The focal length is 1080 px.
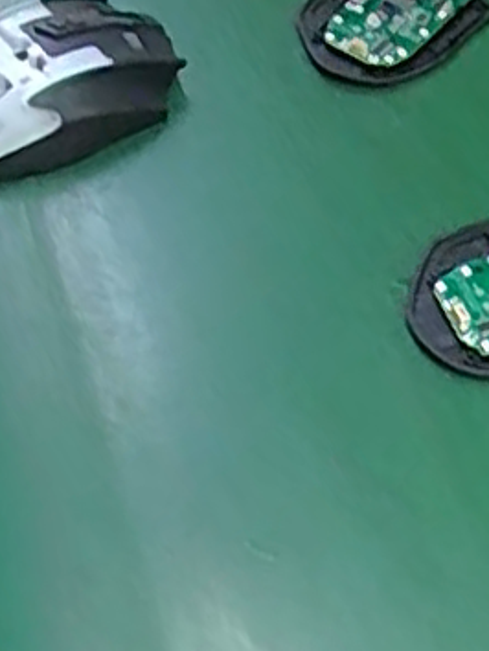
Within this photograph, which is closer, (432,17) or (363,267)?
(363,267)

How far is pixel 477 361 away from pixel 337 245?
0.076m

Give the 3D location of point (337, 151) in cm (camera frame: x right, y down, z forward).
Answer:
(4.1, -7.6, 46.9)

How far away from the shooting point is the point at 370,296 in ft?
1.388

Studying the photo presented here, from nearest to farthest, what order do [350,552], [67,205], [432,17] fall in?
[350,552] → [67,205] → [432,17]

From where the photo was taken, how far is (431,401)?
39.9 centimetres

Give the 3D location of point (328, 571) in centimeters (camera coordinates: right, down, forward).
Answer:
(2.8, 8.0, 36.5)

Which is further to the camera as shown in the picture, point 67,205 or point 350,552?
point 67,205

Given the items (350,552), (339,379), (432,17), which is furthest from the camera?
(432,17)

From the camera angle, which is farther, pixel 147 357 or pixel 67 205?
pixel 67 205

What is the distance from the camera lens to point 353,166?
464 mm

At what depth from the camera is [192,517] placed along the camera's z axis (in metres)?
0.370

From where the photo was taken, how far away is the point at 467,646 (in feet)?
1.159

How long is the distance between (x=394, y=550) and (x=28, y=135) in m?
0.222

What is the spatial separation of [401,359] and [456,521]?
65 millimetres

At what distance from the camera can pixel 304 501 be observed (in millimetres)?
379

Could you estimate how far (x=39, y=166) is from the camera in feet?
1.503

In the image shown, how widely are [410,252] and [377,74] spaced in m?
0.110

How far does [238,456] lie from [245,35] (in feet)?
0.720

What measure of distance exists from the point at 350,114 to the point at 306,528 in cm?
20.1

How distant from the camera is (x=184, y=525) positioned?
1.204ft

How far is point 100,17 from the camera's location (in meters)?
0.472

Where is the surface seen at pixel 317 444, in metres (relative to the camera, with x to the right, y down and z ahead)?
(0.026, 0.042, 0.391)
